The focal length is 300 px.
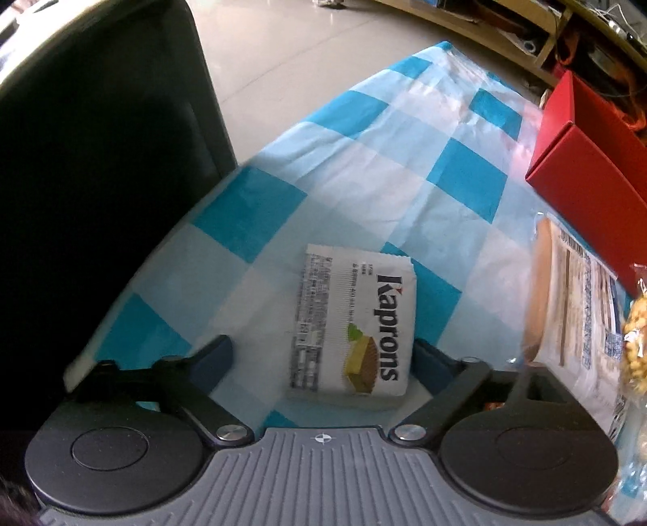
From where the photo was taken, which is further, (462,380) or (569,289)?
(569,289)

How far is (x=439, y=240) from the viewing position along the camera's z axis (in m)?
0.175

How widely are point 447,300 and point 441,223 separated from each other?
4.9 cm

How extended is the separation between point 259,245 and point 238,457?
13.2 cm

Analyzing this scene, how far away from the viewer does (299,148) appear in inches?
7.66

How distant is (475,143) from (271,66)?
2.148ft

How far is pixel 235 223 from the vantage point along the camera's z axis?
17.6 centimetres

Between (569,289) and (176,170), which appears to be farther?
(176,170)

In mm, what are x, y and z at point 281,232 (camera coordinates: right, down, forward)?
(-24, -24, 174)

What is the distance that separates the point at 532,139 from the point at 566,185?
8.4 centimetres

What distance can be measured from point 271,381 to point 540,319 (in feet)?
0.467

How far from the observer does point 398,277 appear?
5.85 inches

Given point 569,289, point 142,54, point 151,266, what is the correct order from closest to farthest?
point 142,54 < point 569,289 < point 151,266

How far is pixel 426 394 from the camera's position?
0.148 metres

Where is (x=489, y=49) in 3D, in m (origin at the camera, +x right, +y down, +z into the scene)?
(0.575, -0.775, 0.714)

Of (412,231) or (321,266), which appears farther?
(412,231)

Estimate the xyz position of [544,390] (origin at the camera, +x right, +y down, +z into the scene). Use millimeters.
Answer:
(72, 38, 74)

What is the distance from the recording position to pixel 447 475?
0.045 metres

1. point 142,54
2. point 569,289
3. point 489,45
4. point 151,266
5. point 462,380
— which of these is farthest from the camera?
point 489,45

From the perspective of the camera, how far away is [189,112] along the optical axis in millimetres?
160

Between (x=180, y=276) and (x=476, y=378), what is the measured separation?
16.0 cm

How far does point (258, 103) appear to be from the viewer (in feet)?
1.903

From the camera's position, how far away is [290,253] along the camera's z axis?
17.0cm
